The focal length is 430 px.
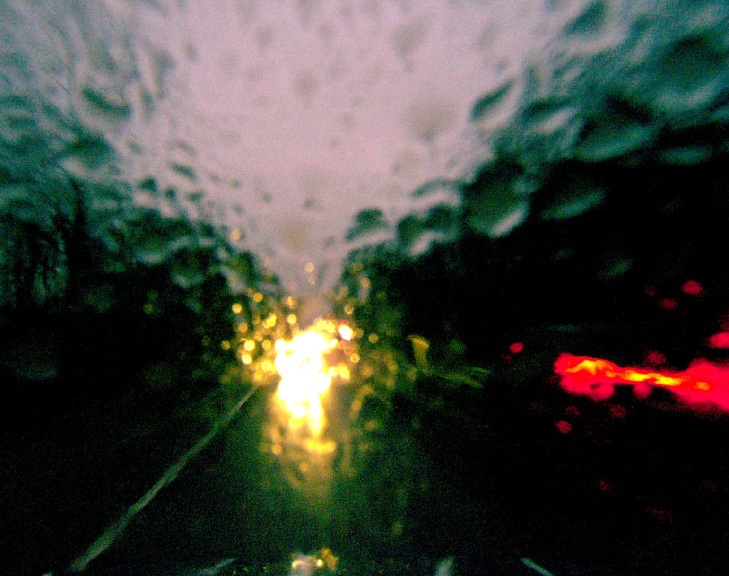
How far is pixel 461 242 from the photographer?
5103cm

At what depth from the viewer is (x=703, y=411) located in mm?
3251

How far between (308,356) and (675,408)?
29091mm

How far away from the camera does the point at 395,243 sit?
2531 inches

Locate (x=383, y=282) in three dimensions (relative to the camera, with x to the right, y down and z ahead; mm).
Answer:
(2901, -878, 78599)

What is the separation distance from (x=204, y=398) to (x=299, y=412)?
15.6 ft

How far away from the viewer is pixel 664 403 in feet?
11.7

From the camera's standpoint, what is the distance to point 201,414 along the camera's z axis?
385 inches

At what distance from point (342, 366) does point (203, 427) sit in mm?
14848

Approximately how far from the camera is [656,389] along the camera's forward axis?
12.2 feet

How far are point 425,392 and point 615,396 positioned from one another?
8.46 meters

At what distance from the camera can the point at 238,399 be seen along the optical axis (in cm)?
1163

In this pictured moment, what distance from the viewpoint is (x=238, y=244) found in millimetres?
41735

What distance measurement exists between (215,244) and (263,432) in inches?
1453

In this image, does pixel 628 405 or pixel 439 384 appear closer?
pixel 628 405

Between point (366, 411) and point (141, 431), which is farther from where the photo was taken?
point (366, 411)

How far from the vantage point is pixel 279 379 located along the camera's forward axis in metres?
16.3

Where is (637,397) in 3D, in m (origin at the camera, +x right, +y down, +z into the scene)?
(2.17, 0.90, 3.74)

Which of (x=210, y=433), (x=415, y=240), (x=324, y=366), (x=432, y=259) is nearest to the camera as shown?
(x=210, y=433)

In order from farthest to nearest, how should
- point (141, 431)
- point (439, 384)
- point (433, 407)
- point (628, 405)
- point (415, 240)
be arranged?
point (415, 240) > point (439, 384) > point (433, 407) > point (141, 431) > point (628, 405)

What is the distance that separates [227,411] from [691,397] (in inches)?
345

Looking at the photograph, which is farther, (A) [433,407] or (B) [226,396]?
(B) [226,396]

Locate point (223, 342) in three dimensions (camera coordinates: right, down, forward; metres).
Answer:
(-16.95, 6.35, 49.31)
